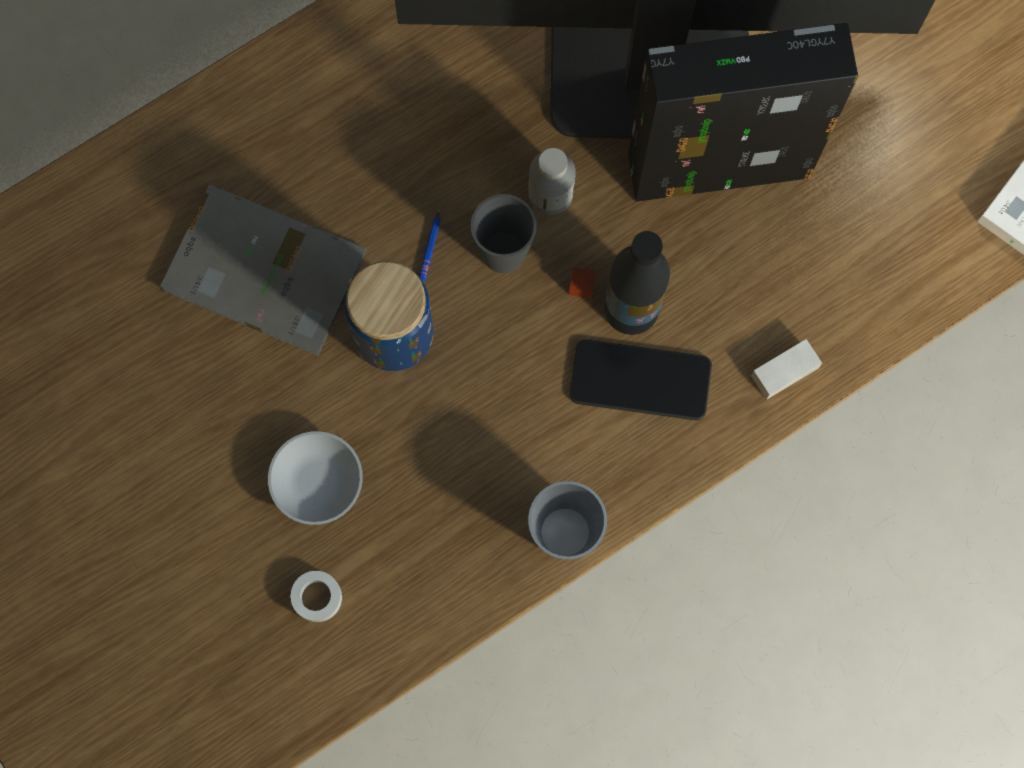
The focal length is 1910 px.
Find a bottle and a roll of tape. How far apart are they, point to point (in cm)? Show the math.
Bottle: pixel (637, 285), depth ≈ 190.7 cm
Roll of tape: pixel (301, 587), depth ≈ 198.3 cm
Offset in the image plane ≈ 46.2 cm
Depth offset = 198.3 - 190.7 = 7.6 cm
Straight-line distance = √(offset in the image plane² + depth offset²) = √(46.2² + 7.6²) = 46.8 cm
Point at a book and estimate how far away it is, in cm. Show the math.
Pixel: (263, 269)
Edges: (240, 323), (285, 215)
Apparent size = √((285 - 240)² + (323 - 215)²) = 117 px
True size ≈ 12.9 cm
Depth = focal length · true size / apparent size = 1910 · 12.9 / 117 = 210.6 cm
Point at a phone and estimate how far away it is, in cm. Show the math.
Pixel: (641, 379)
Edges: (573, 370), (708, 389)
Apparent size = √((708 - 573)² + (389 - 370)²) = 136 px
True size ≈ 14.6 cm
Depth = focal length · true size / apparent size = 1910 · 14.6 / 136 = 205.0 cm
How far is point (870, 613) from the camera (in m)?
2.727
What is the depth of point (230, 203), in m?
2.084
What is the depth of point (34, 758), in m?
1.961
